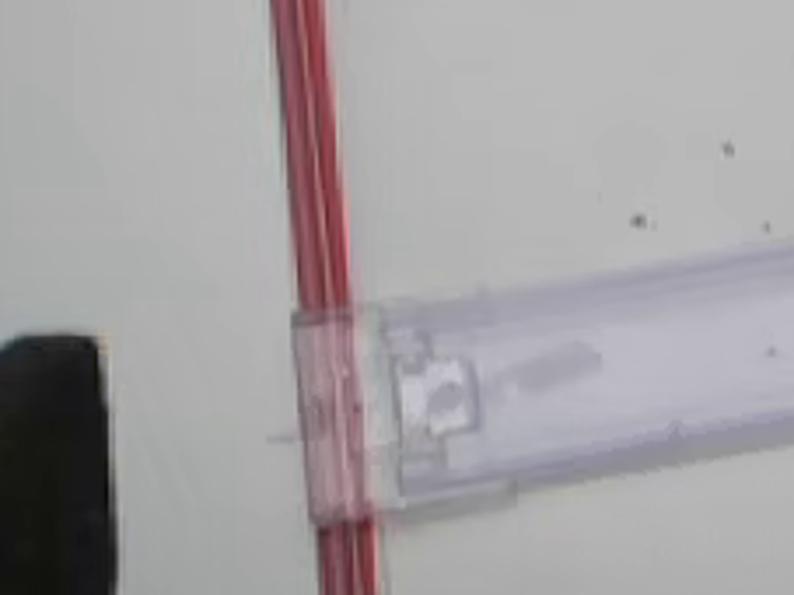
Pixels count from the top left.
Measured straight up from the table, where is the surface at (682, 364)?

approximately 0 millimeters

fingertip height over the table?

approximately 196 millimeters

